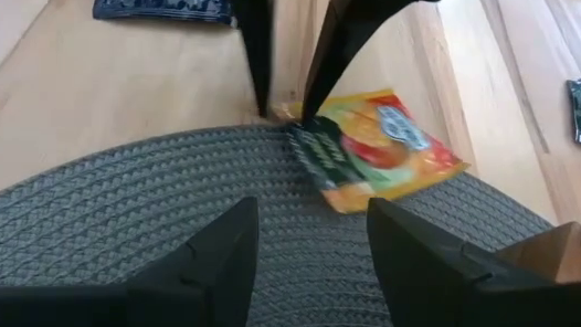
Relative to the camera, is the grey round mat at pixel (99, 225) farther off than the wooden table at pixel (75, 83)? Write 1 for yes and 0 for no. 0
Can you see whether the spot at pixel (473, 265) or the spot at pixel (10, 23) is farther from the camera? The spot at pixel (10, 23).
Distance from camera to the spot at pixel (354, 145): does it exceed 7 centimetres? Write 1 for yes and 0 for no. 1
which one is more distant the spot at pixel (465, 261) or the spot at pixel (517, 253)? The spot at pixel (517, 253).
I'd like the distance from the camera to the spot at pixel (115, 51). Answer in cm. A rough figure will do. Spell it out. Seventeen centimetres.
